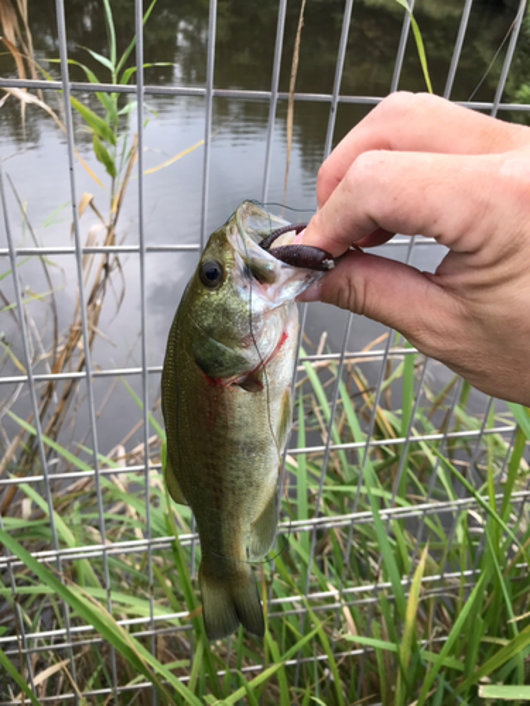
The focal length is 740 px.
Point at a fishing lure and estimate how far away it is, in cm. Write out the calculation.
Location: (298, 250)
Opposite edges: (266, 237), (334, 266)
Span in the image = sqrt((334 - 266)^2 + (266 - 237)^2) = 74 px
True span: about 3.8 cm
Distance = focal length * true span / span in the image = 740 * 3.8 / 74 = 38.0 cm
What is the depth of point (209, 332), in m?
0.420
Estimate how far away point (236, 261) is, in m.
0.406
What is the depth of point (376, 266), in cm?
42.1
